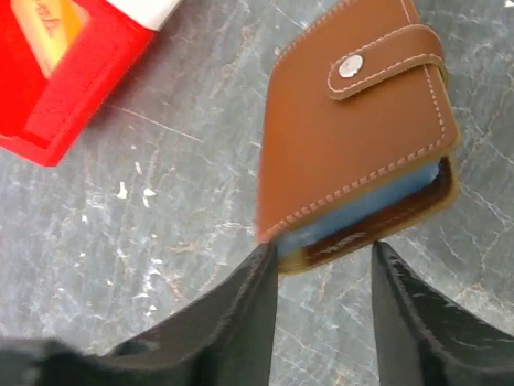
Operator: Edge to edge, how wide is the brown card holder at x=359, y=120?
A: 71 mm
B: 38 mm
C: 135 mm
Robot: A
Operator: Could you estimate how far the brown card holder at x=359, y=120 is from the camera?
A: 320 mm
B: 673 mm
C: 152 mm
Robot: C
